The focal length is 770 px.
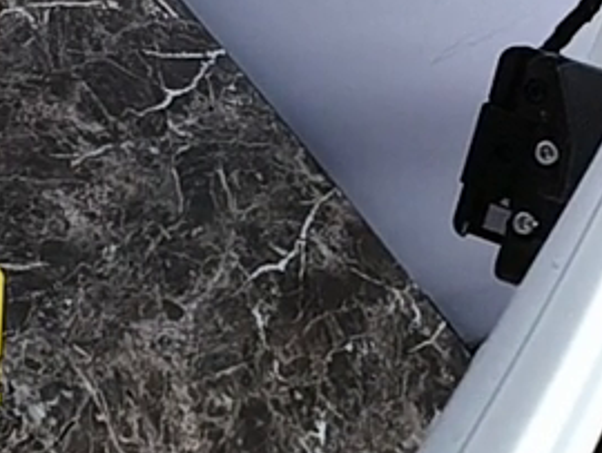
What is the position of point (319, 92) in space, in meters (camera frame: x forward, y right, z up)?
(0.792, 0.020, 0.140)

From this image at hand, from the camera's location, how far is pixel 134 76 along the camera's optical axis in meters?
0.60

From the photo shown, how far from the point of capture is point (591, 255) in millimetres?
123

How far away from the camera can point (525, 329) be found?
0.374 feet

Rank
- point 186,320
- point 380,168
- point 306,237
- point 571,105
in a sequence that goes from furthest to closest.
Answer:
point 380,168 > point 306,237 > point 186,320 > point 571,105

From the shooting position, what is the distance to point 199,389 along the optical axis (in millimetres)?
465

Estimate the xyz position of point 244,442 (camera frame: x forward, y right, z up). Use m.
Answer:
(0.465, -0.036, -0.135)

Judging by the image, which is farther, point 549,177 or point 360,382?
point 360,382

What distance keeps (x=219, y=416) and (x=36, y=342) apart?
0.416 feet

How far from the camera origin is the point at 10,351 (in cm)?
38.4

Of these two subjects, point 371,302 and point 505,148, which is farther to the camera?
point 371,302

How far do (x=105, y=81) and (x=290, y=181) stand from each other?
0.626 feet

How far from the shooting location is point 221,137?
25.38 inches

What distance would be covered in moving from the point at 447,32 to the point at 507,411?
2.157 feet

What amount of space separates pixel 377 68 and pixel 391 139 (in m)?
0.07

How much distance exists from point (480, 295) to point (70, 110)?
1.484 feet

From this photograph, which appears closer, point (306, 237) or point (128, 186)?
point (128, 186)

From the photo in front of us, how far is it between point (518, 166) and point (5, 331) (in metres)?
0.29

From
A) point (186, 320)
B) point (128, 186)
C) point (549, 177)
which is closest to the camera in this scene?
point (549, 177)

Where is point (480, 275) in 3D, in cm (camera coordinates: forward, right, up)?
(76.5, 18.3, -4.9)

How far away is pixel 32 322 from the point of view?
0.40 metres

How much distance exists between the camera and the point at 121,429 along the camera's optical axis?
40.7 centimetres

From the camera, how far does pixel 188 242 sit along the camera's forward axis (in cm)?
54.0
